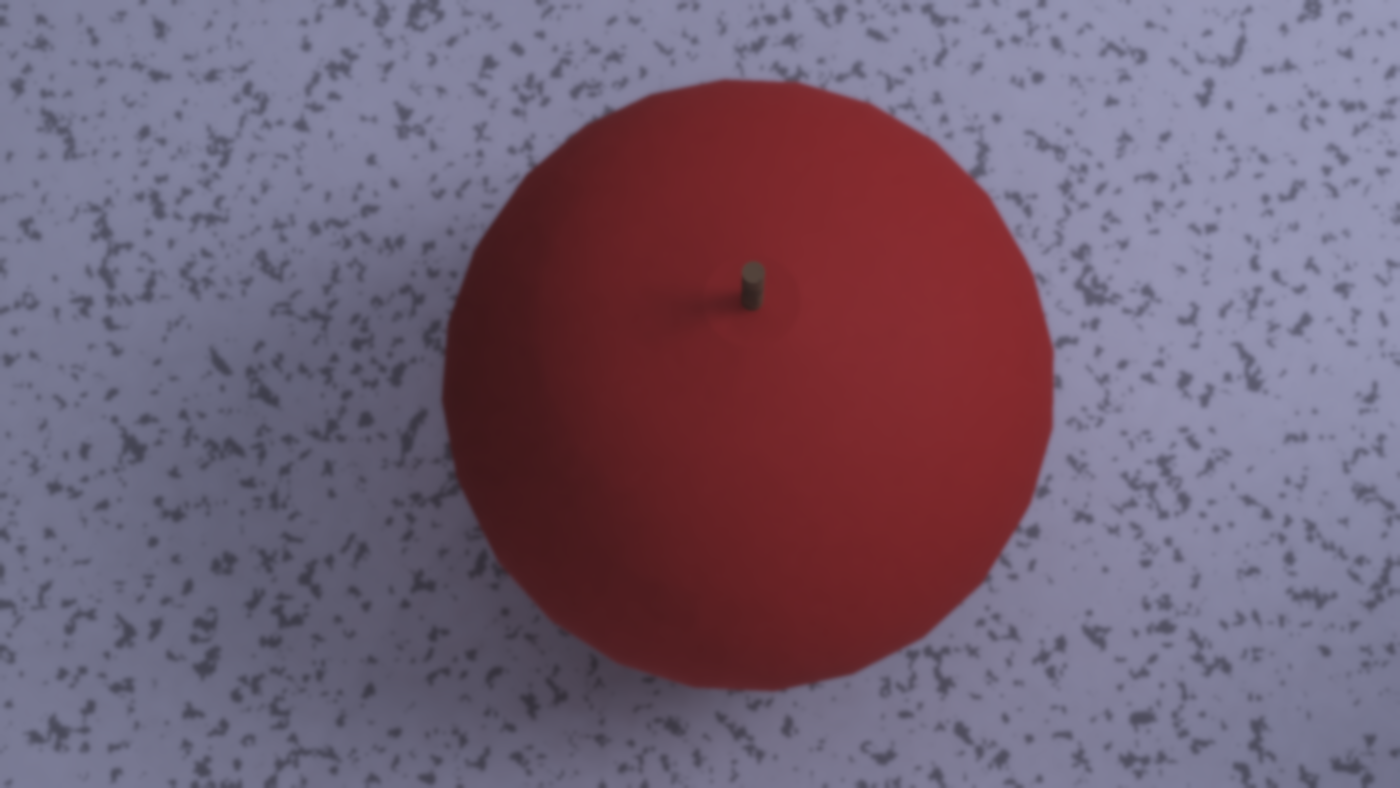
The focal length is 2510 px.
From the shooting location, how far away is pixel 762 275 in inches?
10.73

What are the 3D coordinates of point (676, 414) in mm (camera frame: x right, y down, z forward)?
(-3, 2, 281)

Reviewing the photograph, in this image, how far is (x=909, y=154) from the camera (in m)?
0.30

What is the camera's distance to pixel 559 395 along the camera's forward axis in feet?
0.94

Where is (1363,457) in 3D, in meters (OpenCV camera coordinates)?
(0.093, 0.009, 0.350)

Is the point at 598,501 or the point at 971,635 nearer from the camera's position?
the point at 598,501

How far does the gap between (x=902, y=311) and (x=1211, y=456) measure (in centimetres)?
8.3

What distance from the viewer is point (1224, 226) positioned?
35.9cm

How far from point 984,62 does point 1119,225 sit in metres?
0.03

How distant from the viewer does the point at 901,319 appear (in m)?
0.28

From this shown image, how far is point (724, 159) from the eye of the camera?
0.954 feet

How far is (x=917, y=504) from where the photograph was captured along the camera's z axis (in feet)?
0.94

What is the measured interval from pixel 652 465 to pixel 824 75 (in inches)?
4.03

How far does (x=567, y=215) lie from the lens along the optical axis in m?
0.29

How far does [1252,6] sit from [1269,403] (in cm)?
6.0

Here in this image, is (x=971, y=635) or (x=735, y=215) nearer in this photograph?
(x=735, y=215)

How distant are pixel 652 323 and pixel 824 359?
2.0cm

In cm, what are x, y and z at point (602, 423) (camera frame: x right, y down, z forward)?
(-1.1, 0.3, 28.4)

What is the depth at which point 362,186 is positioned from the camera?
361 millimetres

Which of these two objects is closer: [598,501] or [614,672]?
[598,501]

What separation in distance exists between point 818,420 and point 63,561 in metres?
0.12
